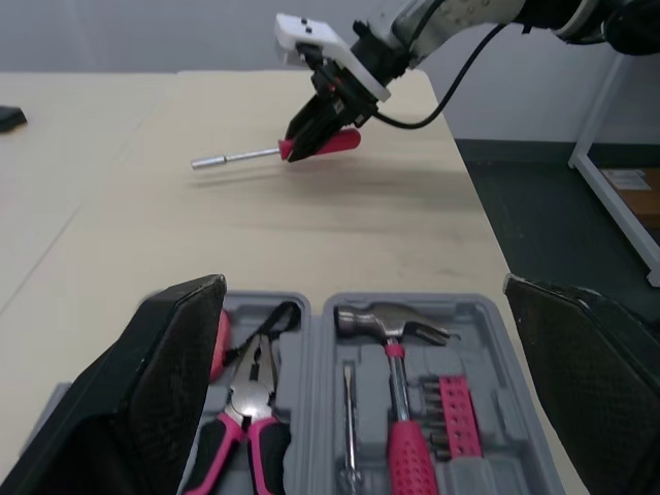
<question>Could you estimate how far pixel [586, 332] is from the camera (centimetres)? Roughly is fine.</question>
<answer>7 cm</answer>
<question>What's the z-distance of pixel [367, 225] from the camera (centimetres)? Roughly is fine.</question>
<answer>36 cm</answer>
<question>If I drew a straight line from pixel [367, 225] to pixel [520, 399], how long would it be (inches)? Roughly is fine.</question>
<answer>7 in</answer>
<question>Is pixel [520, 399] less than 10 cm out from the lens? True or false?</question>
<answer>false</answer>
